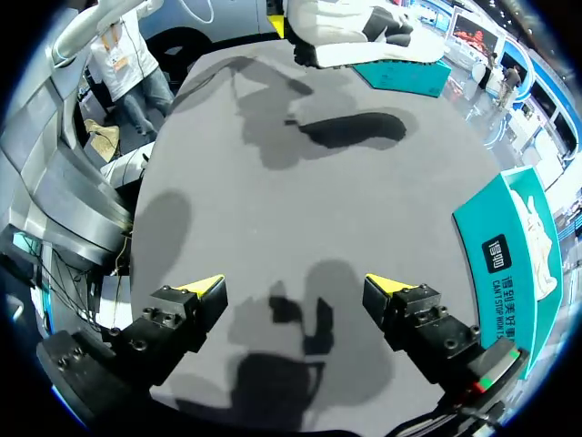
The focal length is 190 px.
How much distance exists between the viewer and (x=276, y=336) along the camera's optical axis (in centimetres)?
21.2

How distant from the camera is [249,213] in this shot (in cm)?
28.9

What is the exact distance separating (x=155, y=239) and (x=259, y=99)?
39.4 centimetres

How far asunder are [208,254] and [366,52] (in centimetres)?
35.7

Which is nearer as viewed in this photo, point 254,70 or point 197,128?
point 197,128

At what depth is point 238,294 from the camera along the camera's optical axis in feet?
0.778

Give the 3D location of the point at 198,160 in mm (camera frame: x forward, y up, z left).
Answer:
(341, 98, 191)

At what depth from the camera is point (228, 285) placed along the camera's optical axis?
24.2 cm

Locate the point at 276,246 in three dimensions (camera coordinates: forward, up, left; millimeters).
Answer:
(266, -51, 26)

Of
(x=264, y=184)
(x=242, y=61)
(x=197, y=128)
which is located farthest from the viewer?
(x=242, y=61)

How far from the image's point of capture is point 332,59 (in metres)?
0.176

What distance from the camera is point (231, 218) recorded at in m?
0.286

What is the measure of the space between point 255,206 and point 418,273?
274 millimetres

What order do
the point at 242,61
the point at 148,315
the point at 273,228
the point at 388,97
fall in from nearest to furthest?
the point at 148,315
the point at 273,228
the point at 388,97
the point at 242,61

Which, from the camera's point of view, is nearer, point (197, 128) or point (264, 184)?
point (264, 184)

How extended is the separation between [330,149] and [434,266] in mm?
274

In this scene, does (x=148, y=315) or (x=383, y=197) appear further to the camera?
(x=383, y=197)

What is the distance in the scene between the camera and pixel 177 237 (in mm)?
273

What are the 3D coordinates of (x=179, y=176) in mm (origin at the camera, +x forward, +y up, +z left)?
(327, 66, 227)

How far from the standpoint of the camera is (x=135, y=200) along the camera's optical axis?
23.79 inches

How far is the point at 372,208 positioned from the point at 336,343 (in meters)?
0.207

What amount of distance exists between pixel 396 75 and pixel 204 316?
64.3 cm

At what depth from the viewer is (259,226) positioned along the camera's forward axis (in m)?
0.280
